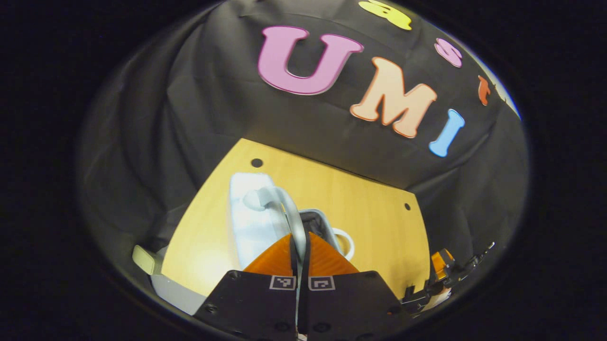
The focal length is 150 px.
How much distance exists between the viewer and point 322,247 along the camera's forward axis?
0.362 feet

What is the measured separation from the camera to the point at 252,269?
7.4 centimetres

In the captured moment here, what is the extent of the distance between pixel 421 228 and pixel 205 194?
1.068 m

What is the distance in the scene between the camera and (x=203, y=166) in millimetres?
793

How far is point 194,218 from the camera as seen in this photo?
36.5 centimetres

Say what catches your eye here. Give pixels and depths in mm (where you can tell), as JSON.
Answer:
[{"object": "pale olive box", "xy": [142, 259]}, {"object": "suitcase", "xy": [251, 213]}, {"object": "lid handle", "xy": [292, 213], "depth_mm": 138}]

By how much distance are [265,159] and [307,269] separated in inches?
23.84

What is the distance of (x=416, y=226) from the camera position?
2.040ft

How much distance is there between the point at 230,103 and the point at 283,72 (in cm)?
26.2

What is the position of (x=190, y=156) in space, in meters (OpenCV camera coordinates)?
(-0.669, -0.114, 0.701)

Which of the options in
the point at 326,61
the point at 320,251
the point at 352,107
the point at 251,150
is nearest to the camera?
the point at 320,251

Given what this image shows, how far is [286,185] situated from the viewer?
0.579 metres

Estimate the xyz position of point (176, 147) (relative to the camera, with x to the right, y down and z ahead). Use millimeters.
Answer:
(-701, -163, 601)

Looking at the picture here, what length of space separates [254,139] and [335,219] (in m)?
0.525

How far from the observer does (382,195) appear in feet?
2.353

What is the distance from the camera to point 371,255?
45.1 cm

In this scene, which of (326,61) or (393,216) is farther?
(393,216)

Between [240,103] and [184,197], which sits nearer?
[240,103]
